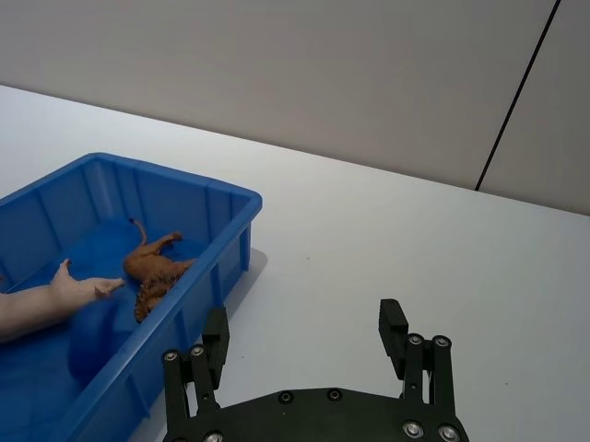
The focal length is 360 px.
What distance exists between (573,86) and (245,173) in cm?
38.1

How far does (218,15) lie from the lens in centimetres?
46.6

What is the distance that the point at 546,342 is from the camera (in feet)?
0.959

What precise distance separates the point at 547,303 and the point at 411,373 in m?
0.262

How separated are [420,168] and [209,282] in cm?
35.5

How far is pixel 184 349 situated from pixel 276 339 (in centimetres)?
6.7

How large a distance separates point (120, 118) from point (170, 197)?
0.318 meters

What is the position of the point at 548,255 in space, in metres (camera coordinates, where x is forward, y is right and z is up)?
(0.379, 0.269, -0.036)

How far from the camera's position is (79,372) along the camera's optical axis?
242mm

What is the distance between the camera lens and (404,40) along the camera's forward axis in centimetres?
41.7

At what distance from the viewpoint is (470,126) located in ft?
1.467

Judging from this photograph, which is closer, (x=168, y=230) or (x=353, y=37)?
(x=168, y=230)

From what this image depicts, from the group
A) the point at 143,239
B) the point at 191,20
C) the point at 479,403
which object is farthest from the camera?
the point at 191,20

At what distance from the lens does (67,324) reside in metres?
0.269

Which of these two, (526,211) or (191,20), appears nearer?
(526,211)

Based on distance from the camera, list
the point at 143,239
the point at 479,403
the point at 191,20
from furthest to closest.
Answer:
the point at 191,20, the point at 143,239, the point at 479,403

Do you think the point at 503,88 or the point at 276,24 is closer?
the point at 503,88

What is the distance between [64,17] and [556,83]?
2.162 ft

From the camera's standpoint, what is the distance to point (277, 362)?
26.1cm

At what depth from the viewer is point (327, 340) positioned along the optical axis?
0.279 metres

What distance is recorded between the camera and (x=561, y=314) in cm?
31.7

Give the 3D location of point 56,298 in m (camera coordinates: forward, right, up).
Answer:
(0.255, -0.168, -0.055)

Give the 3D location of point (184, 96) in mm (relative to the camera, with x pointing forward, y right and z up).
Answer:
(547, -164, 190)
